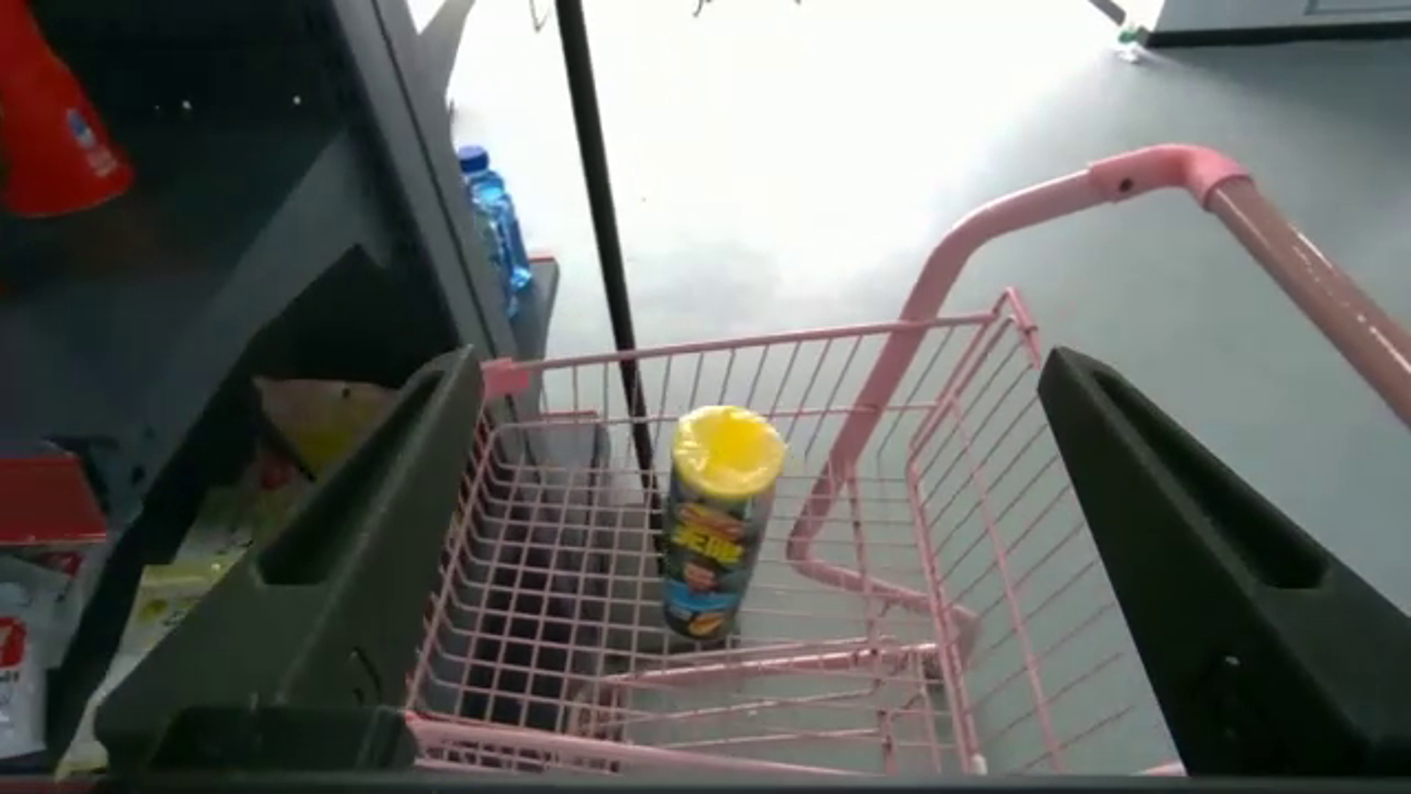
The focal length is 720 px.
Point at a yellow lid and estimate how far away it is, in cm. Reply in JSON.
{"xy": [728, 448], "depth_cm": 43.7}
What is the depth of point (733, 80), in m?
2.583
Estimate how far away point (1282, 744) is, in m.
0.069
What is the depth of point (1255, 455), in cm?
144.6
